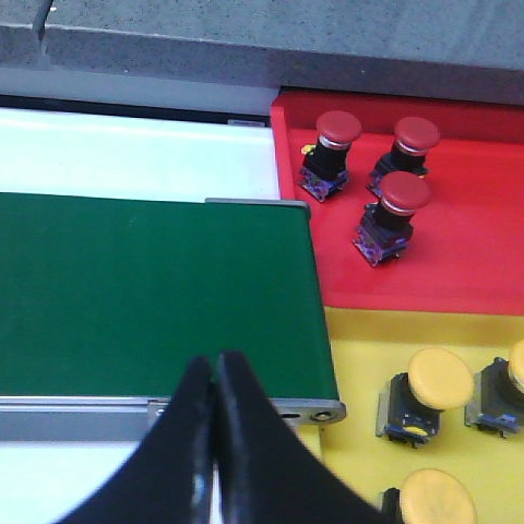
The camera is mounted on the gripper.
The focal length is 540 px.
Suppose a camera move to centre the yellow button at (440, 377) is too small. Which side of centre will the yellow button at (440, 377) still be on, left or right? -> Right.
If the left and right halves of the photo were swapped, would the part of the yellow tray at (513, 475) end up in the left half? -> Yes.
